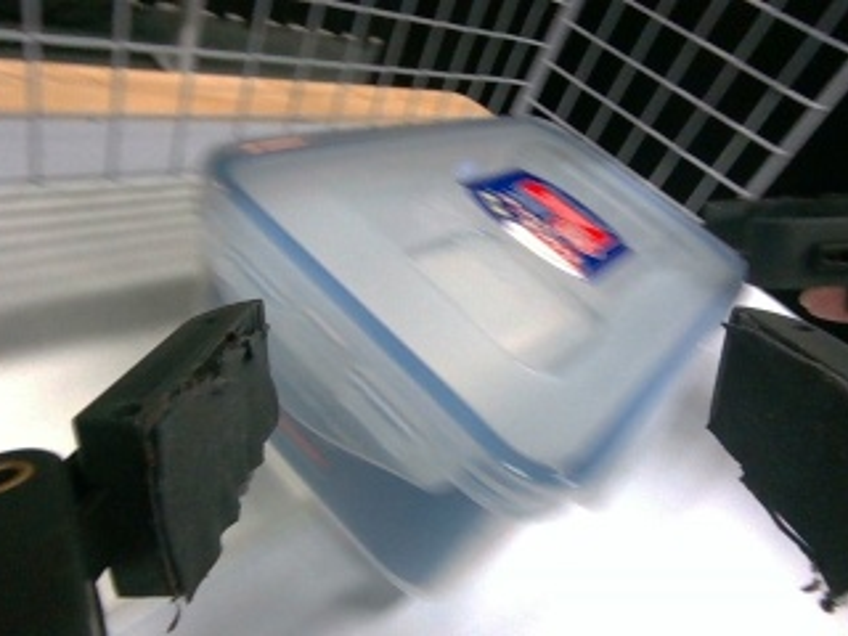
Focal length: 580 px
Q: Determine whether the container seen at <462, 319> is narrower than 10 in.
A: yep
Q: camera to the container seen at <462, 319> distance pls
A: 13.7 cm
